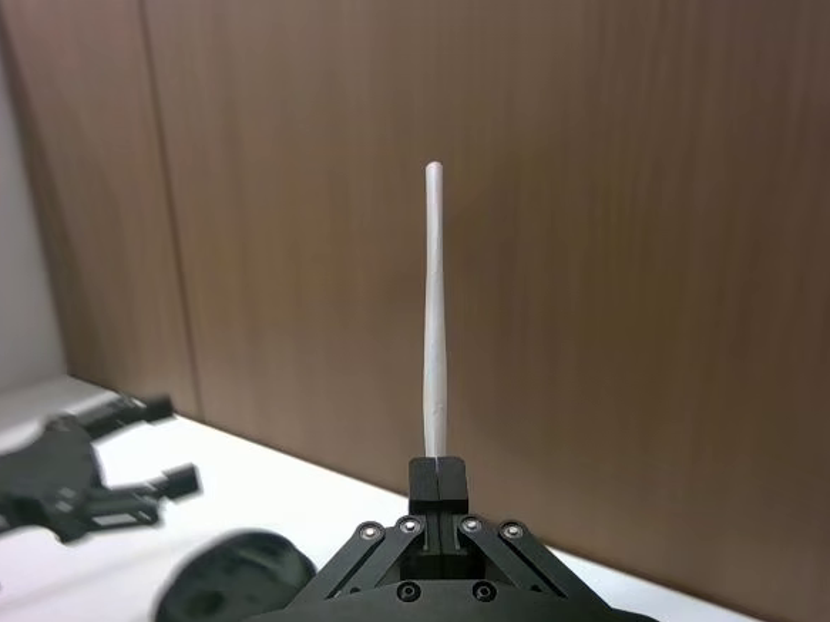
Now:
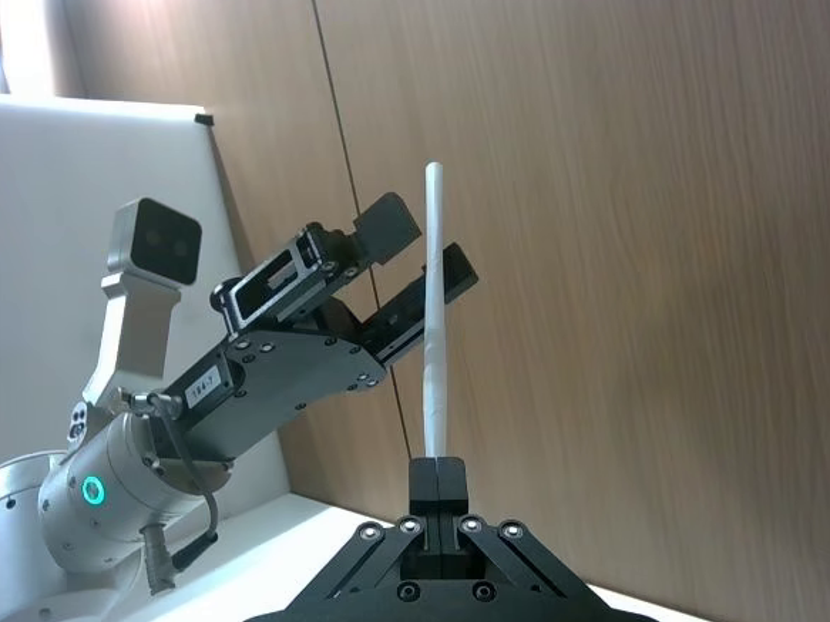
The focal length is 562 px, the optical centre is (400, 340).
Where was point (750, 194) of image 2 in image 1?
[502, 121]
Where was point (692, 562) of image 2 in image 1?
[421, 452]
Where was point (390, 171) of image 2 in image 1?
[183, 28]
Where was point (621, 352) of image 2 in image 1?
[384, 257]
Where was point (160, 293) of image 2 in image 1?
out of view
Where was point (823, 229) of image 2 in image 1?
[550, 165]
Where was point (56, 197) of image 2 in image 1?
out of view
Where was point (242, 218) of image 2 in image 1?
[12, 49]
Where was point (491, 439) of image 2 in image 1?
[266, 331]
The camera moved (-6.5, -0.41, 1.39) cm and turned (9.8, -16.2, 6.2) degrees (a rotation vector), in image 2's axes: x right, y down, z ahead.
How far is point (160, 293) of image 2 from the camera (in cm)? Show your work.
Match in image 1: out of view, so can't triangulate
Estimated depth ~ 30.4 cm
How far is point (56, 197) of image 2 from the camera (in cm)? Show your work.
Match in image 1: out of view, so can't triangulate
Estimated depth ~ 80.8 cm
